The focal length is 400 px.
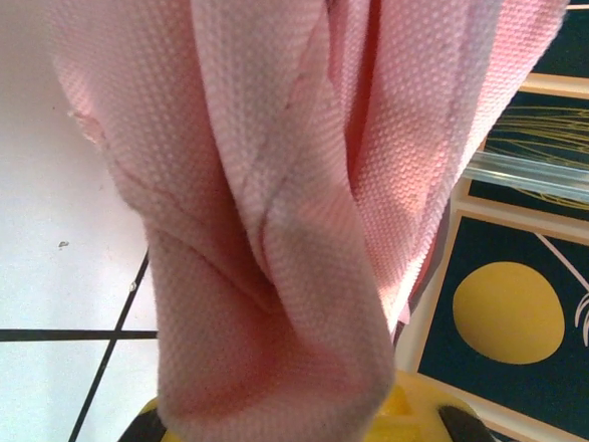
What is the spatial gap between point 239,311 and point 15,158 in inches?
3.57

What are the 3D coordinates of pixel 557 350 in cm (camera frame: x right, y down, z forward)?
(44.9, 22.0, 67.6)

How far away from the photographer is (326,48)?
52 mm

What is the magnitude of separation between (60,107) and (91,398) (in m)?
0.116

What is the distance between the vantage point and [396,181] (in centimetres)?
6.5

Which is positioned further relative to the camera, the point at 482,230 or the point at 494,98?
the point at 482,230

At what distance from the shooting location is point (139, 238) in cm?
16.2

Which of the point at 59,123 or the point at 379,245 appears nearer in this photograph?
the point at 379,245

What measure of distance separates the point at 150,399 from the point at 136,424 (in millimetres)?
158

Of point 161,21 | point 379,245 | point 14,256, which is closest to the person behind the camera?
point 161,21

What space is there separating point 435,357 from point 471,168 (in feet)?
1.197

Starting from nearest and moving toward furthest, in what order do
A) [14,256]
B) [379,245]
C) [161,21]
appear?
[161,21]
[379,245]
[14,256]

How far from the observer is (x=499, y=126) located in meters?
0.652

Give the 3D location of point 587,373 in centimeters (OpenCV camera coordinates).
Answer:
(48.5, 25.1, 65.7)

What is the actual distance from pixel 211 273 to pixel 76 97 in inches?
1.18

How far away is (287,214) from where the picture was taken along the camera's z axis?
5.4 cm

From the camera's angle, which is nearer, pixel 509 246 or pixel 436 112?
pixel 436 112

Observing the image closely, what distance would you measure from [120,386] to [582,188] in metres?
0.802

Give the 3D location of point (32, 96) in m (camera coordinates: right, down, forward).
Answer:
(-0.073, -0.035, 0.109)

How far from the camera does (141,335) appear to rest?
180 mm

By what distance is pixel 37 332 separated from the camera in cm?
13.1

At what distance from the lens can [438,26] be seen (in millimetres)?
55

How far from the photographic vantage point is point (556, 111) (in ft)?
1.851
